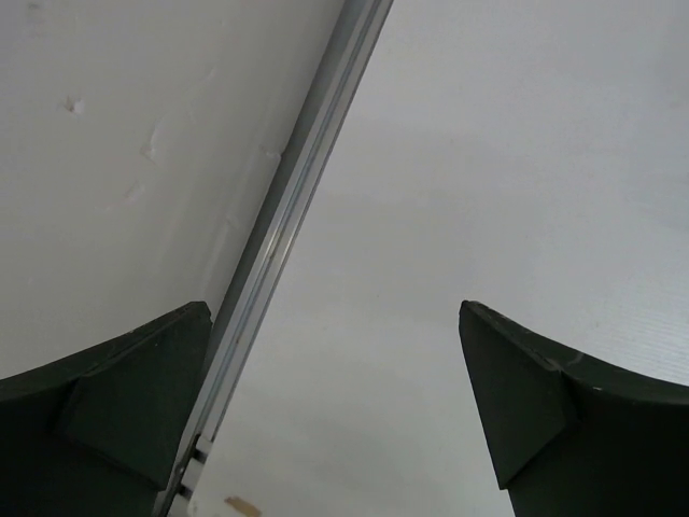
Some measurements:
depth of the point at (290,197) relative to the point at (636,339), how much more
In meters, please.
0.129
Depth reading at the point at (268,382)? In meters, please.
0.332
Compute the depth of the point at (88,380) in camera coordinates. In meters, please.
0.081
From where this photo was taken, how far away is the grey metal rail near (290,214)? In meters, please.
0.374
